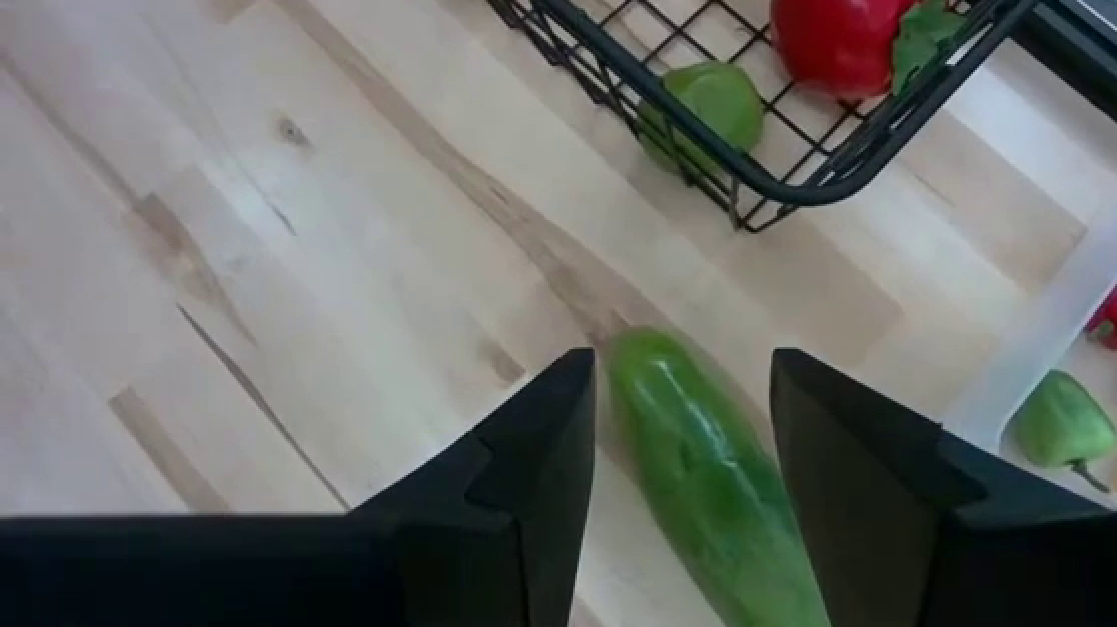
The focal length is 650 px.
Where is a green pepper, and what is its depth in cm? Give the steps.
Position in the image: (1065, 429)
Opposite edges: (1055, 466), (1086, 389)
Span in the image = √((1086 − 1055)² + (466 − 389)²) = 83 px
Physical span ≈ 3.1 cm
Depth = focal length × physical span ÷ span in the image = 650 × 3.1 ÷ 83 = 24.3 cm
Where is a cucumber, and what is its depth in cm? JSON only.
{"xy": [709, 479], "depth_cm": 22.4}
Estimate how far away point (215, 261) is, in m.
0.279
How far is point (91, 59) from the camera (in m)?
0.302
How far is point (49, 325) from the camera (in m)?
0.271
